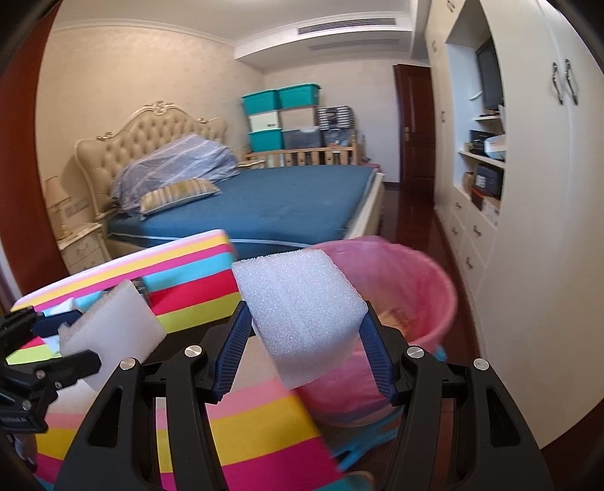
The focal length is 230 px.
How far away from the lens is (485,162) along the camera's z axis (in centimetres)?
101.7

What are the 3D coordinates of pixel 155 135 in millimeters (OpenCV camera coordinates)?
(-1537, -1184, 1845)

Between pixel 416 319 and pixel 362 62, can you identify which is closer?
pixel 416 319

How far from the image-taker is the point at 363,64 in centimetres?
289.4

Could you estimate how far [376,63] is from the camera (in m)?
2.804

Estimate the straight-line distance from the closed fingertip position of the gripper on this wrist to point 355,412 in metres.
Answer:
0.151

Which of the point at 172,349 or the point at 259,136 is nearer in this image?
the point at 172,349

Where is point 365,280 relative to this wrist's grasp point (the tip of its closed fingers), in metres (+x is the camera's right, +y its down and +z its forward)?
(0.103, 0.016, 0.252)

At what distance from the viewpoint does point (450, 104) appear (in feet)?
4.581

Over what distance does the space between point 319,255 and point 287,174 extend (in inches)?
73.08

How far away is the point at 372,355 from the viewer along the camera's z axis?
90 mm

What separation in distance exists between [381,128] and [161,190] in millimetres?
3457

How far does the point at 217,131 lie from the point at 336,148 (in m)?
1.644

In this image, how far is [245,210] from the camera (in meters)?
1.079

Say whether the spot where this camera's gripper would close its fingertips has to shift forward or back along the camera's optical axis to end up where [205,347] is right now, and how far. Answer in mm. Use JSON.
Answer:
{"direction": "back", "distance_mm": 50}

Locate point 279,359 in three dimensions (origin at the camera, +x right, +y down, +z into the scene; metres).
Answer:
(-0.011, 0.049, 0.096)

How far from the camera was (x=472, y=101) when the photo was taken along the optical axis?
1.214 metres

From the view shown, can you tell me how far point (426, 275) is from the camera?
29.5 cm

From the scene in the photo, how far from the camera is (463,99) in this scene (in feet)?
4.086

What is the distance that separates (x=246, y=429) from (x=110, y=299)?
146 millimetres

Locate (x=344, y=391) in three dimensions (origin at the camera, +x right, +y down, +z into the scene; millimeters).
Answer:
(37, 128, 180)

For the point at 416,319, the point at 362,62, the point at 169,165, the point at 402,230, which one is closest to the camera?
the point at 416,319

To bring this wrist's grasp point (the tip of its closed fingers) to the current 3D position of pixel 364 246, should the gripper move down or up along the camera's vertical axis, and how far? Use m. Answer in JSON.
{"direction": "up", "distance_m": 0.042}

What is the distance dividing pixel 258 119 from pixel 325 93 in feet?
4.268

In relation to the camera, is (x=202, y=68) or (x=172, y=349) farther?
(x=202, y=68)

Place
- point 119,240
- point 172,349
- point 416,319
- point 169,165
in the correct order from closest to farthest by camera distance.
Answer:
point 172,349, point 416,319, point 119,240, point 169,165

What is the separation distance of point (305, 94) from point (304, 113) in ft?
0.976
